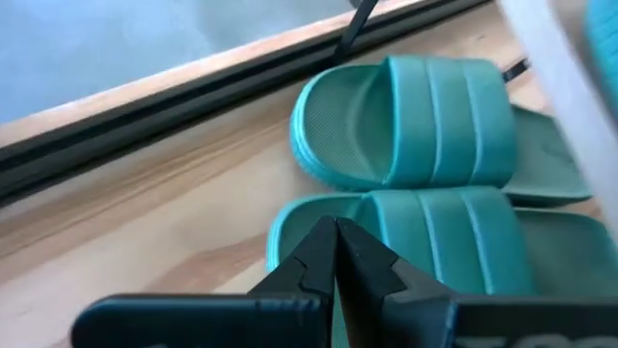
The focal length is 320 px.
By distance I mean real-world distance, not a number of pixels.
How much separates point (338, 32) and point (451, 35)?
13.0 centimetres

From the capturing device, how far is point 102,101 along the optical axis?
18.4cm

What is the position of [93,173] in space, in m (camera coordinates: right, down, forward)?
(-0.122, -0.001, 0.178)

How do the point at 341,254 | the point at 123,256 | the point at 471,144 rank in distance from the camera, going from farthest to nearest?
the point at 471,144
the point at 123,256
the point at 341,254

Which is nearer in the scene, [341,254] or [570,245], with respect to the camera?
[341,254]

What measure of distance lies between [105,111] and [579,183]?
0.351m

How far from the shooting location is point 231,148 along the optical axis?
206mm

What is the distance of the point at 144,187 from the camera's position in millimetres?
183

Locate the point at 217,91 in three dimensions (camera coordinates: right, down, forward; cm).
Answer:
(-5.9, -5.4, 20.7)

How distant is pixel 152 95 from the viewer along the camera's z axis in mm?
192

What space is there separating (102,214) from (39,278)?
0.039 m

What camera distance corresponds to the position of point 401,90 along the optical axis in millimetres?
199

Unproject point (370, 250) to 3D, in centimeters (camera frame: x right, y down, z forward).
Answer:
(1.5, 1.9, 7.8)

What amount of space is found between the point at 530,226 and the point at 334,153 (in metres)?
0.151

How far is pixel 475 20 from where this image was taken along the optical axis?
33.4 centimetres

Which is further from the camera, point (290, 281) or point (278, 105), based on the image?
point (278, 105)

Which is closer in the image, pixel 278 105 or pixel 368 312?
pixel 368 312

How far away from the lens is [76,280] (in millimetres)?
158

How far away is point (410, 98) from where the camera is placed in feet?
0.647

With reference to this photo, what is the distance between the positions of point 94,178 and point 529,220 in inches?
11.17

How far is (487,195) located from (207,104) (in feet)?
0.596

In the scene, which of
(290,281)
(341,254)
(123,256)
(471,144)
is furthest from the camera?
(471,144)

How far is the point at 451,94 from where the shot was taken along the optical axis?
0.666 ft
